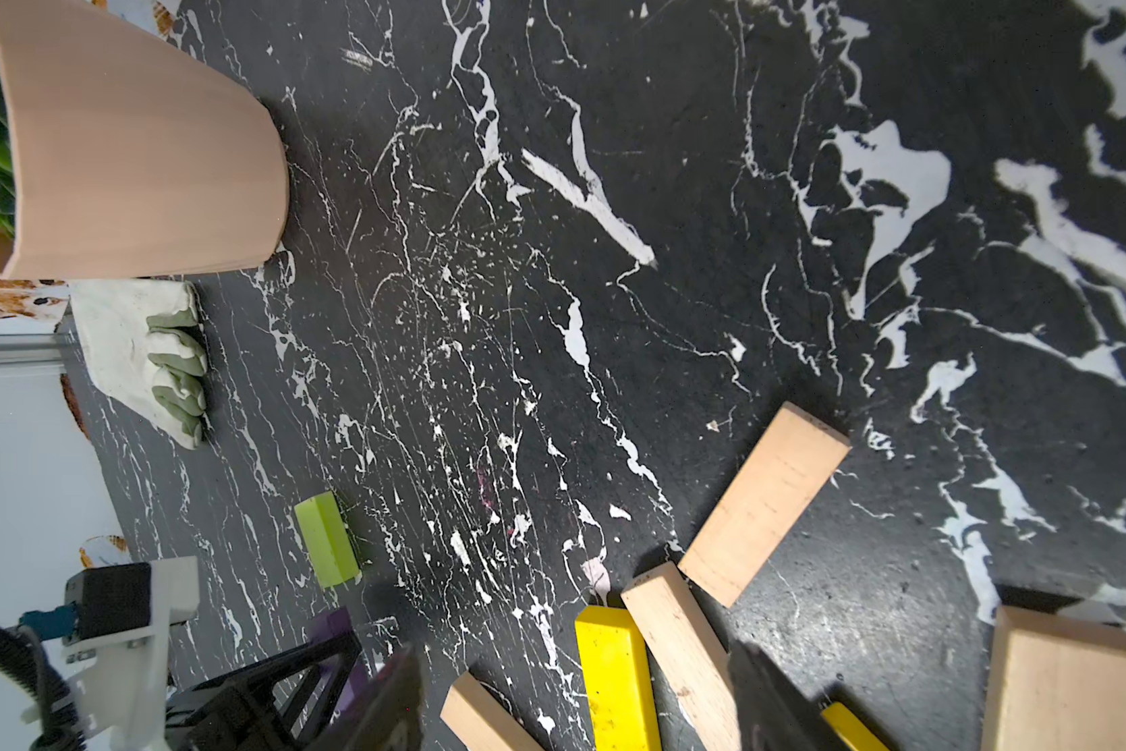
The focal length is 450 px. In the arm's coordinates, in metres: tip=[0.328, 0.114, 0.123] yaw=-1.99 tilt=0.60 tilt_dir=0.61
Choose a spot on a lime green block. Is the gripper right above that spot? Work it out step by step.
Lime green block: at (318, 515)
Where the gripper would land: (708, 511)
Offset right in the image ≈ -0.268 m
Offset up in the image ≈ -0.056 m
Image right, in the arm's axes = (cos(yaw), sin(yaw)) = (cos(-1.99), sin(-1.99)) = (-0.407, -0.913)
Image up, in the arm's axes = (-sin(yaw), cos(yaw)) = (0.913, -0.407)
Move = offset right · image right + offset up · image up = -0.268 · (-0.407, -0.913) + (-0.056) · (0.913, -0.407) = (0.058, 0.267) m
Target = tip + move = (0.328, 0.114) + (0.058, 0.267) = (0.386, 0.381) m
Length of the move = √(0.058² + 0.267²) = 0.273 m
Lined up (within 0.02 m)? 0.273 ≥ 0.02, so no
